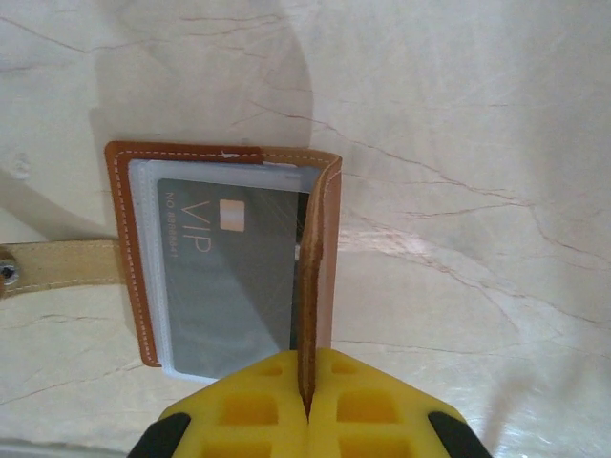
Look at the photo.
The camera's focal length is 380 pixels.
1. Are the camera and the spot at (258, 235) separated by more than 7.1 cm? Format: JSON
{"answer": true}
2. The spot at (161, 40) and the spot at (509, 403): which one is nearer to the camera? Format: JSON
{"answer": "spot at (161, 40)"}
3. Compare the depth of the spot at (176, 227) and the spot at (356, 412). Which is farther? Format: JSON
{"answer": "spot at (176, 227)"}
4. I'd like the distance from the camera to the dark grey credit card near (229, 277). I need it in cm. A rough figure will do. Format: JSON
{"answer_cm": 14}
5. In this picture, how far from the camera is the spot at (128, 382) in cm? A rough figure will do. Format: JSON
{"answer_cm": 19}
